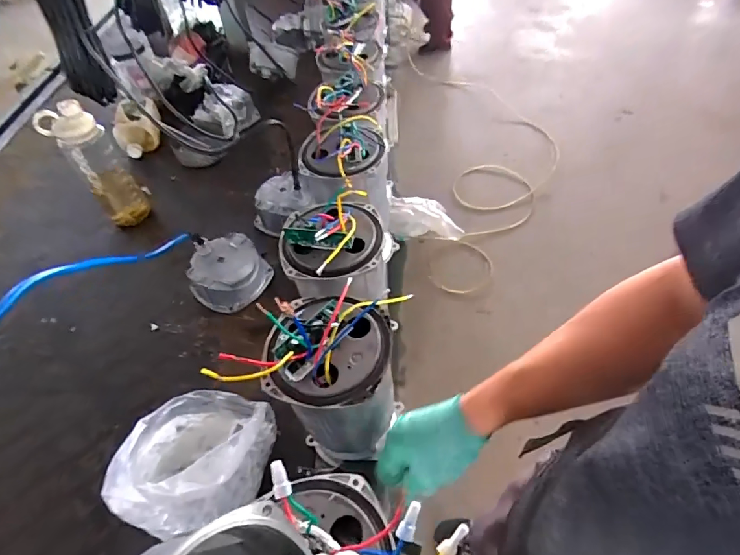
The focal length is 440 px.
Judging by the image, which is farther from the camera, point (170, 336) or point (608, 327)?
point (170, 336)

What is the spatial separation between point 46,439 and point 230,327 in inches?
12.15

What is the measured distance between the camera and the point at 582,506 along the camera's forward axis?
0.30m

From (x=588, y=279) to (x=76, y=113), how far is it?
2183 millimetres

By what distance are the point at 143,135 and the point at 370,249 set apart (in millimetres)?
883

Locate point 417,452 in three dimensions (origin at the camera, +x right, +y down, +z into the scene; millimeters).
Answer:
(49, 179, 455)

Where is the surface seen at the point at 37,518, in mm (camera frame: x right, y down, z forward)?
(-435, 316, 593)

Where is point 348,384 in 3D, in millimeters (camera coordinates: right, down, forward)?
(-20, 106, 440)

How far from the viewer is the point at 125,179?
0.95m

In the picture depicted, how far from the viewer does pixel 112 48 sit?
4.013 feet

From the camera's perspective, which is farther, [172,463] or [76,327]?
[76,327]

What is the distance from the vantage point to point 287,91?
138.9cm

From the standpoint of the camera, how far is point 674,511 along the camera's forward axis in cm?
22.4

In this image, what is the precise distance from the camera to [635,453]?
0.26m

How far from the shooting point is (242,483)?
56.6 centimetres

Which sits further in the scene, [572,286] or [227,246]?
[572,286]

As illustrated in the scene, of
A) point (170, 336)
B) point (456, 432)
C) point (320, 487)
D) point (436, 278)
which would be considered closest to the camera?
point (320, 487)

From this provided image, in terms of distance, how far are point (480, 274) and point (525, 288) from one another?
0.931 ft

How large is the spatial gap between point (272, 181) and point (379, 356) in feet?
1.87

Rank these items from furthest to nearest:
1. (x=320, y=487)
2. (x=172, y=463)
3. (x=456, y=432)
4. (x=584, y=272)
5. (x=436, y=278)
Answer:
(x=584, y=272), (x=436, y=278), (x=172, y=463), (x=456, y=432), (x=320, y=487)

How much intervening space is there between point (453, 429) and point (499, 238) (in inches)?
66.12

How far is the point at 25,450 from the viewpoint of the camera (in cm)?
68.0

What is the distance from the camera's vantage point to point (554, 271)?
2174mm
